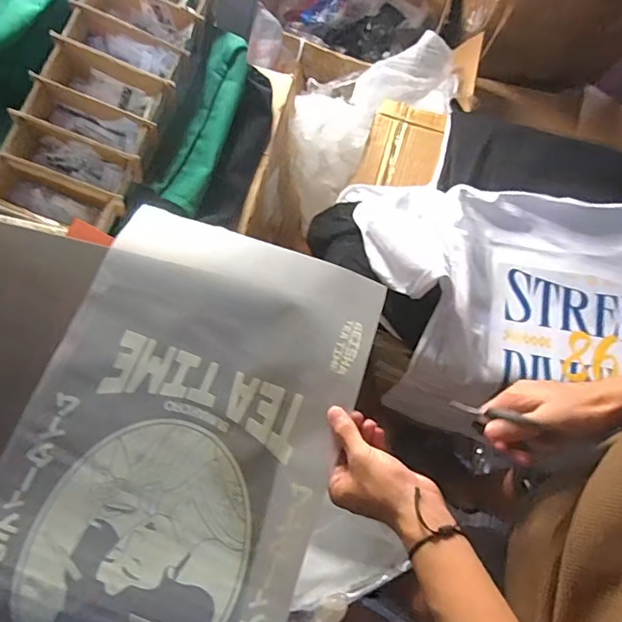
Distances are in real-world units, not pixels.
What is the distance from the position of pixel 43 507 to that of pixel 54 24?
688 millimetres

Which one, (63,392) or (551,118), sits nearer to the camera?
(63,392)

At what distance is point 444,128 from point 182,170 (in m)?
0.533

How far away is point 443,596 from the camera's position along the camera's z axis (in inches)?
14.65

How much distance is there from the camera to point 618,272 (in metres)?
0.890

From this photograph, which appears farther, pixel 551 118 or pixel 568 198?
pixel 551 118

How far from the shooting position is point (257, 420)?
50.5cm

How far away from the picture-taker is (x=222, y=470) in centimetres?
49.2

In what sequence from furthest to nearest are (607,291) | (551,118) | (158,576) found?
(551,118)
(607,291)
(158,576)

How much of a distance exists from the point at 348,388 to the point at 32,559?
34.3 centimetres

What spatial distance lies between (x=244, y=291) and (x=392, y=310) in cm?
38.4

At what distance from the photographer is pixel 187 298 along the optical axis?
21.01 inches

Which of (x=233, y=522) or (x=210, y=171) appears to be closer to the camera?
(x=233, y=522)

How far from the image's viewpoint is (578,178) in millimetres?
995

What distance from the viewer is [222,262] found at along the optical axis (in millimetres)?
550

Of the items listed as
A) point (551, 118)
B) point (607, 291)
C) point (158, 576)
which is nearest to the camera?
point (158, 576)

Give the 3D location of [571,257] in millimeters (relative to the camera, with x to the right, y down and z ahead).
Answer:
(485, -100, 904)

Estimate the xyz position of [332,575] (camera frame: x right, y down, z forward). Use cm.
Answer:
(4.1, 51.3, 93.6)

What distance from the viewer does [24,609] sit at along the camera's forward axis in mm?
449

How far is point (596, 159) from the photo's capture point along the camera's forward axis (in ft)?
3.238

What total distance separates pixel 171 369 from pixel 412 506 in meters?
0.278

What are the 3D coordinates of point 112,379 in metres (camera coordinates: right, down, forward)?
(-0.206, 0.072, 0.511)
